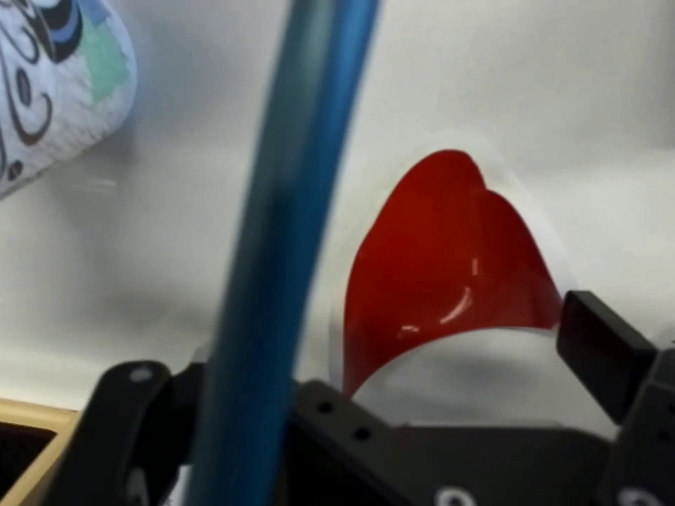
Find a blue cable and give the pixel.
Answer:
(281, 232)

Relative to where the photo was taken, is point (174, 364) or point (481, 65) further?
point (174, 364)

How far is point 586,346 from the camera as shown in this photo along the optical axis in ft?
0.478

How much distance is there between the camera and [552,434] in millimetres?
94

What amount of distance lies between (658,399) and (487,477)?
0.037 metres

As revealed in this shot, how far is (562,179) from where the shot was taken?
0.182 m

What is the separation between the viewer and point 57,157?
0.146 meters

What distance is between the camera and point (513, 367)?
0.214 m

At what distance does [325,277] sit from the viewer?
20.8cm

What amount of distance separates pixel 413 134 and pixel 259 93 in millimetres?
56

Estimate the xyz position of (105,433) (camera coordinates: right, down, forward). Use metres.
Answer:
(-0.041, 0.032, 0.089)

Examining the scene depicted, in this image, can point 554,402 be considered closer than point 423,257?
No

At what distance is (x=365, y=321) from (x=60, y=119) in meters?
0.129

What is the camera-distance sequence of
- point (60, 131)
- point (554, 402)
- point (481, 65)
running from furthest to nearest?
1. point (554, 402)
2. point (481, 65)
3. point (60, 131)

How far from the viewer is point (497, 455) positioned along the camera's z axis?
8.9cm

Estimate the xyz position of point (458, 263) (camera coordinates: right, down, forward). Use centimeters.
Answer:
(4.5, 0.4, 19.4)

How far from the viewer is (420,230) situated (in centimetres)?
19.2

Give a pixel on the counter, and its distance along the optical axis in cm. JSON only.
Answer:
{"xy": [643, 204], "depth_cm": 18.2}

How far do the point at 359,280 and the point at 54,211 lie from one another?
0.421 feet

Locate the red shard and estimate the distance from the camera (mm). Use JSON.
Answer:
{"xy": [439, 267], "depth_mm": 196}
